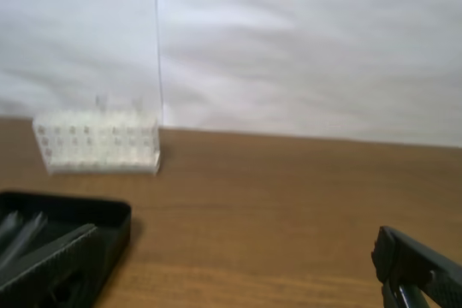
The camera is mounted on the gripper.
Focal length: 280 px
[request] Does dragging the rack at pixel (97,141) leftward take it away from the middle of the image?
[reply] Yes
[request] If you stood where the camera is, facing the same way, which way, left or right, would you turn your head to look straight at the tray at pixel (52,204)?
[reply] Left
